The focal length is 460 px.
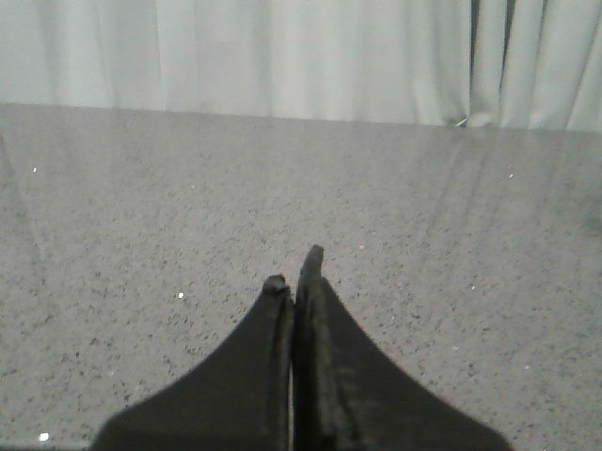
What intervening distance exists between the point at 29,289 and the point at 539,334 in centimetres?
36.5

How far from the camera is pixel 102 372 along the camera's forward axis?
0.895 ft

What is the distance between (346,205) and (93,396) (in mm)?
308

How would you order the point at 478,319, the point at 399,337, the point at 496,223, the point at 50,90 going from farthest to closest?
1. the point at 50,90
2. the point at 496,223
3. the point at 478,319
4. the point at 399,337

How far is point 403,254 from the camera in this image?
16.15 inches

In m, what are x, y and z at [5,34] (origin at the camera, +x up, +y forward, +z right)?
(0.274, 0.745, -0.476)

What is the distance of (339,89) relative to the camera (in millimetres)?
789

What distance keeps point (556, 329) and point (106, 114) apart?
70.3 cm

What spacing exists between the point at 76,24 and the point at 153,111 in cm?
17.2

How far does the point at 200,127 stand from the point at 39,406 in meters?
0.527

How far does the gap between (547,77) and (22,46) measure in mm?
867

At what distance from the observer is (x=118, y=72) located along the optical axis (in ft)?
2.526

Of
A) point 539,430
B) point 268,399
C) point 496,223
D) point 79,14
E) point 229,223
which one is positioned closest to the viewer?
point 268,399

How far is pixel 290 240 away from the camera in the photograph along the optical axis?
42.2 centimetres

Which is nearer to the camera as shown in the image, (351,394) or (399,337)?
(351,394)

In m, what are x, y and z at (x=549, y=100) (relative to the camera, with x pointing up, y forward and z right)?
(0.179, 0.797, 0.425)

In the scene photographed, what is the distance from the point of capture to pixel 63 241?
1.318ft

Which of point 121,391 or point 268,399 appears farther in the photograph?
point 121,391

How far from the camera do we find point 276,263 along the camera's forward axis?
386mm

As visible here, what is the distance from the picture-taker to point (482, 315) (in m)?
0.339

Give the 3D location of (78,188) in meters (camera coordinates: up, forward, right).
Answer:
(0.018, 0.500, -0.240)

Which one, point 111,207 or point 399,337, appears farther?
point 111,207

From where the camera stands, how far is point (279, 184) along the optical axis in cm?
53.6
